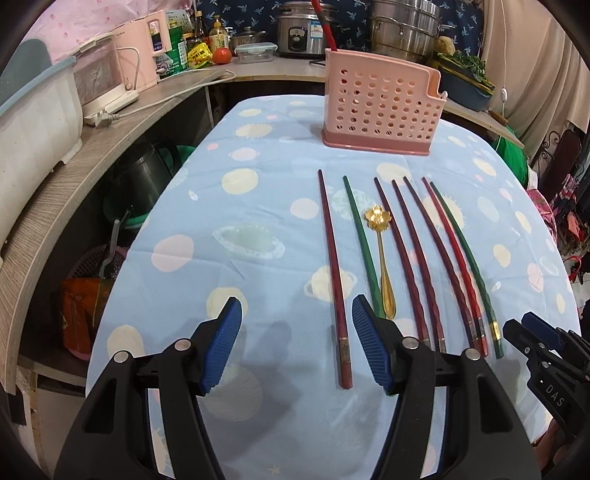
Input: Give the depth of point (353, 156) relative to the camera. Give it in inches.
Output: 11.9 inches
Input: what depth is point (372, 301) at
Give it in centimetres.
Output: 17.8 centimetres
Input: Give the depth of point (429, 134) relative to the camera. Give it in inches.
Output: 11.4 inches
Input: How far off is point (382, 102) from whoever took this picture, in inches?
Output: 9.9 inches
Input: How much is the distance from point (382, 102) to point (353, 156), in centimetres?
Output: 9.0 centimetres
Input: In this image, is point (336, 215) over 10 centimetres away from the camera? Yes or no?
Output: yes
